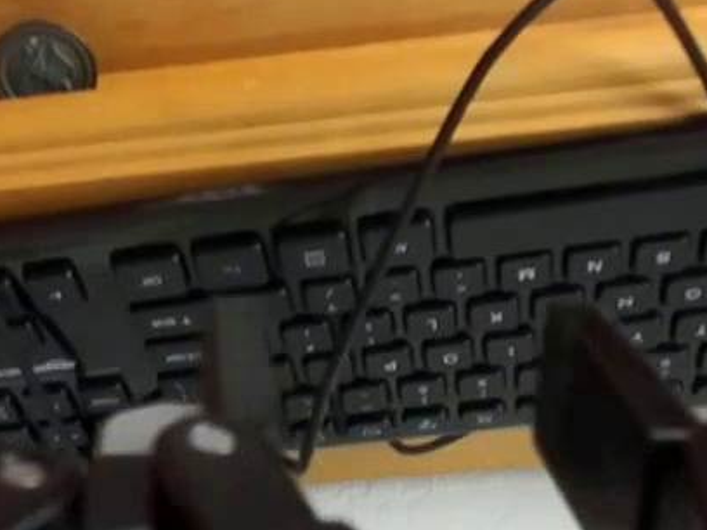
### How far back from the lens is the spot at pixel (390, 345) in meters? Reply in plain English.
Looks like 0.404 m.

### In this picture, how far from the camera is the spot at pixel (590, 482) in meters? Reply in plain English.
About 0.156 m.

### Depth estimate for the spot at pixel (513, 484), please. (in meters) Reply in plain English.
It's about 0.571 m away.

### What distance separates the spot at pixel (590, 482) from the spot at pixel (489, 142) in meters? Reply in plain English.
Just about 0.205 m.

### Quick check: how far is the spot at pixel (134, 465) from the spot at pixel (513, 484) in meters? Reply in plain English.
They're about 0.458 m apart.

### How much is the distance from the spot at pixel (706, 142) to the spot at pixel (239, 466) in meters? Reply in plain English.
About 0.255 m.

